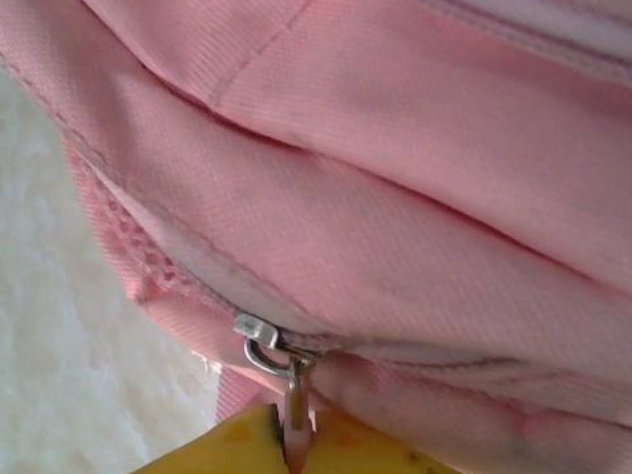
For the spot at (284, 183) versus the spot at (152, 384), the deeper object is the spot at (152, 384).
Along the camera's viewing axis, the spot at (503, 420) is 9.6 centimetres out.
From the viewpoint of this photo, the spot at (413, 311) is 8.2 centimetres away.
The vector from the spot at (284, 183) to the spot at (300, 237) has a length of 1.0 centimetres.
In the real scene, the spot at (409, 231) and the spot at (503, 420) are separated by 4.0 centimetres, point to point.
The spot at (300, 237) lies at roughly 8.7 centimetres from the camera.
